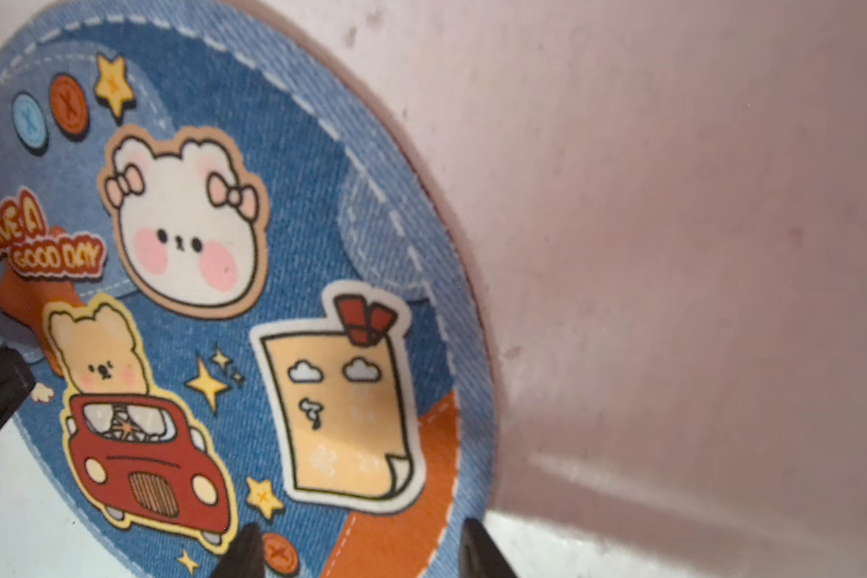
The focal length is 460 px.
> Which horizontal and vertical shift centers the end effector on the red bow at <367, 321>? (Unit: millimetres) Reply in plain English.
The offset is 1 mm to the left and 35 mm up.
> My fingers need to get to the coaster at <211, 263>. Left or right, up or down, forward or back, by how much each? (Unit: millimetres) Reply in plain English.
Move 41 mm to the left, 40 mm up and 43 mm forward.
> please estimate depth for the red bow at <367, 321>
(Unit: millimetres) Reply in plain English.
Roughly 103 mm from the viewpoint.
